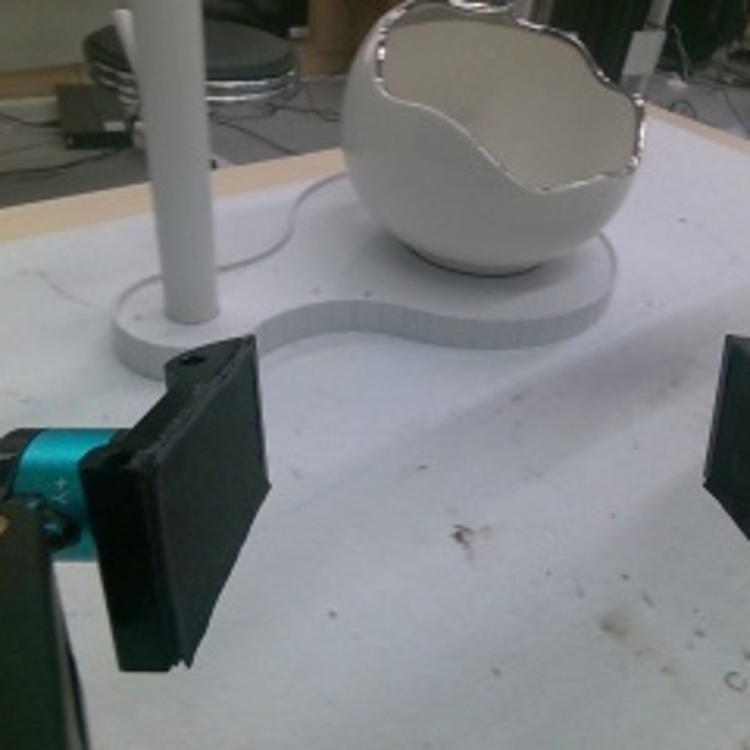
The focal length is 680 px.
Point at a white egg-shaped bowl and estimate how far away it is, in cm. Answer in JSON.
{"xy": [485, 154], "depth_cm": 25.2}
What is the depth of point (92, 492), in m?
0.071
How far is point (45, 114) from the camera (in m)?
2.040
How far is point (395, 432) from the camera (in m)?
0.244
